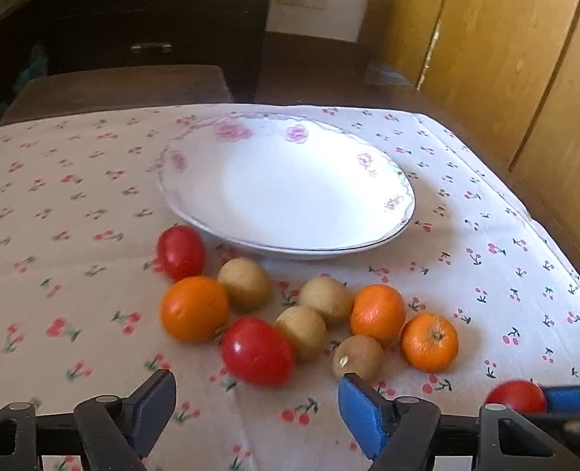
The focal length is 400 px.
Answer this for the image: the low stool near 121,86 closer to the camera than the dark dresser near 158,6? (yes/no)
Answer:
Yes.
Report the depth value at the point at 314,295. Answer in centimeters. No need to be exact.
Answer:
21 cm.
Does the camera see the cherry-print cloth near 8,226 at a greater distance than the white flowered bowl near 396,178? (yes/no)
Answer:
No.
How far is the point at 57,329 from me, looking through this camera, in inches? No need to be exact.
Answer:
7 in.
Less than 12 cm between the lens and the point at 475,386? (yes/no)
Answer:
No.
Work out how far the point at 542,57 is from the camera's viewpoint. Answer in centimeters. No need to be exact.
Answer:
66 cm.
